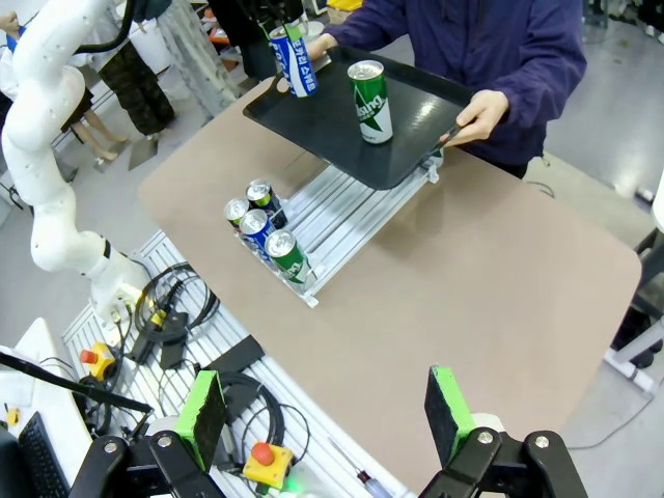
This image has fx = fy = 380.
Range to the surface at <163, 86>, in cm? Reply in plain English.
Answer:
The distance from the camera to the surface at <163, 86> is 339.2 cm.
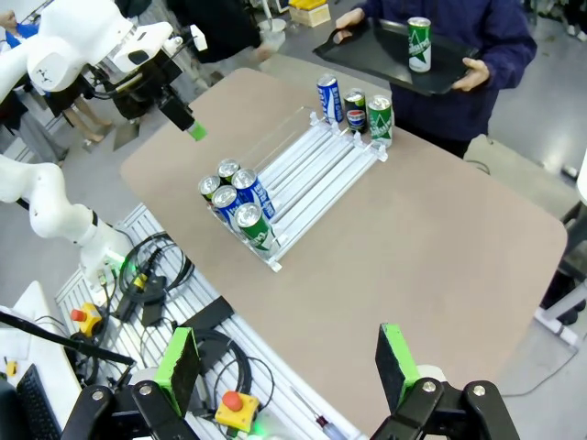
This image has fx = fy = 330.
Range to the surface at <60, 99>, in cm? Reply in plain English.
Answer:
The distance from the camera to the surface at <60, 99> is 232.8 cm.
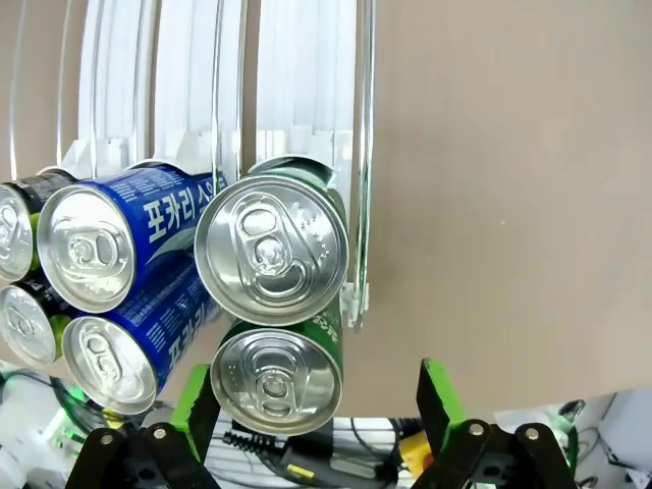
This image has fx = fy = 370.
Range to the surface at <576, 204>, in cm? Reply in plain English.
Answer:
The distance from the camera to the surface at <576, 204> is 25.0 cm.
